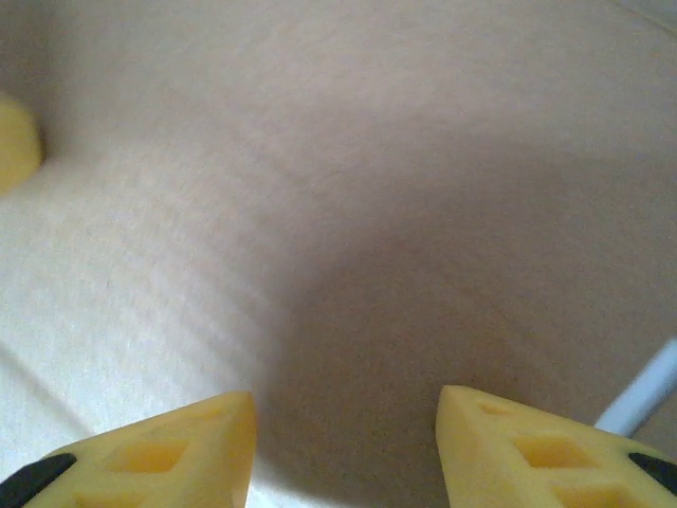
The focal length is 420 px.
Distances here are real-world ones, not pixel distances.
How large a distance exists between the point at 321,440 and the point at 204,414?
34mm

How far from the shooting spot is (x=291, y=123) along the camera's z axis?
4.09 inches

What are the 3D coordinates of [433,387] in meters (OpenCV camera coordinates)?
(0.022, 0.030, 0.096)

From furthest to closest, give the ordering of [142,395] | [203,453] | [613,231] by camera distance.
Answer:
1. [142,395]
2. [613,231]
3. [203,453]

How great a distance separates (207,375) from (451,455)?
62 millimetres

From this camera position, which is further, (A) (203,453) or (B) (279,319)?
(B) (279,319)

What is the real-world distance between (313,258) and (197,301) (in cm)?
3.3

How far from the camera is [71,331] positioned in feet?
0.380

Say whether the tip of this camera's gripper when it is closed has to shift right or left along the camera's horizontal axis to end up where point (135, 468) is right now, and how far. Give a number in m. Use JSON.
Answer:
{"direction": "left", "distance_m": 0.036}

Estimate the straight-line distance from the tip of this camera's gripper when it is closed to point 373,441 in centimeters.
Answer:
1.2

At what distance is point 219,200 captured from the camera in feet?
0.352

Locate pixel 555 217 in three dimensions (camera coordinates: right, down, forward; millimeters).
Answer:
(48, -9, 91)

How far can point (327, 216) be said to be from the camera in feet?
0.333

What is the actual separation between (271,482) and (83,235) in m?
0.083

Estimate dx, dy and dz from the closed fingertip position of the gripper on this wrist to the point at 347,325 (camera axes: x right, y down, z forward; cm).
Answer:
(0.0, -1.8, 0.7)

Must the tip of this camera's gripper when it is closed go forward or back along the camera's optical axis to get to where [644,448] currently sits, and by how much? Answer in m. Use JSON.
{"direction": "back", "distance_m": 0.029}

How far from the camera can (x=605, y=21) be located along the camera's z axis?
90 mm

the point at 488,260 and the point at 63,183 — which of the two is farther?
the point at 63,183

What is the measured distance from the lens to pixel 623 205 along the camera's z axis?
0.088m

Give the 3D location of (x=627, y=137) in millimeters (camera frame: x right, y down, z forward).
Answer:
(62, -26, 88)

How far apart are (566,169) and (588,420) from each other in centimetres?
5.4

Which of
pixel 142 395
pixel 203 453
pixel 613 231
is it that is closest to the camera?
pixel 203 453

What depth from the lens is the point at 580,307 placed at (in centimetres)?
9.0

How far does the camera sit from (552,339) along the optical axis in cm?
9.1

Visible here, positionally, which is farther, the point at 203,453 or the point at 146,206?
the point at 146,206

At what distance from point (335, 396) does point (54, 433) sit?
0.082m

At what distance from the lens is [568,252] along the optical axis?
0.296 ft
